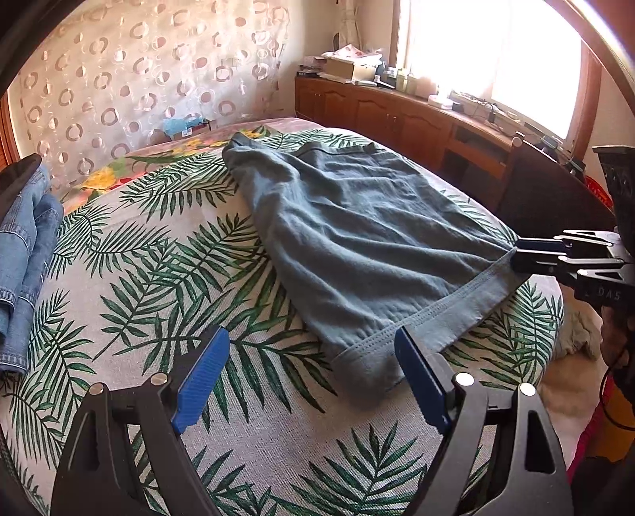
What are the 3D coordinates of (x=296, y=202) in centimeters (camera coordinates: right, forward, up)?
(-1.2, 19.2, 5.2)

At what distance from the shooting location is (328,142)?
0.356 m

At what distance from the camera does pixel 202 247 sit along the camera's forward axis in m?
0.187

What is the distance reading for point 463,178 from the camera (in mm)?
1236

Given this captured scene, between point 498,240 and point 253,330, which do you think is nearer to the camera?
point 253,330

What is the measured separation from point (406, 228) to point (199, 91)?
198.9 centimetres

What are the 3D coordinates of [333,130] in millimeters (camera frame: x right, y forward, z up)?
(39, 401, 250)

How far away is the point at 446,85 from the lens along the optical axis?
1.030 meters

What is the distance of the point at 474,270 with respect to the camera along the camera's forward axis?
0.513ft

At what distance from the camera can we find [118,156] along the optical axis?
129.5 centimetres

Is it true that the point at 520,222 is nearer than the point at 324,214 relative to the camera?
No

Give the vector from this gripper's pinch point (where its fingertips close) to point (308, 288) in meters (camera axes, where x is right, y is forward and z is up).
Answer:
(-0.001, 0.014, 0.022)

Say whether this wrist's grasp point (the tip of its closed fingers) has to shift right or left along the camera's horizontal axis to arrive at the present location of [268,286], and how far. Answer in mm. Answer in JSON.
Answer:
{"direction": "left", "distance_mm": 29}

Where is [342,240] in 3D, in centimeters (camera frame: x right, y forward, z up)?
(2.2, 17.4, 1.9)

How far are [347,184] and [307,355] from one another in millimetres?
166

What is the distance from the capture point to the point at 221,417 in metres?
0.105

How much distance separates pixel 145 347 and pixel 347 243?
157mm

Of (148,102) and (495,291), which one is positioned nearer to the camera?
(495,291)

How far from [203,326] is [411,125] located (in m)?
1.429

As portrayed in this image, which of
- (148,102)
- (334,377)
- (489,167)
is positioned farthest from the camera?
(148,102)

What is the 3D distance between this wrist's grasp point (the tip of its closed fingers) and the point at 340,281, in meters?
0.035

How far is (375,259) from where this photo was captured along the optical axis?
6.53 inches

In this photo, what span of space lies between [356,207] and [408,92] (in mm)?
1634

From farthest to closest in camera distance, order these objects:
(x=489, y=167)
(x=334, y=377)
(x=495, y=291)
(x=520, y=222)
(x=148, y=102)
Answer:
(x=148, y=102) > (x=489, y=167) > (x=520, y=222) > (x=495, y=291) > (x=334, y=377)

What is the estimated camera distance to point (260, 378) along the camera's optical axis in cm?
12.3

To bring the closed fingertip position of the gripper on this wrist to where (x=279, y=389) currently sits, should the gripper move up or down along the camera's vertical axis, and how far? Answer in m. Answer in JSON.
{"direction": "down", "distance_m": 0.030}

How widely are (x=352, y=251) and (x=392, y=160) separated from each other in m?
0.187
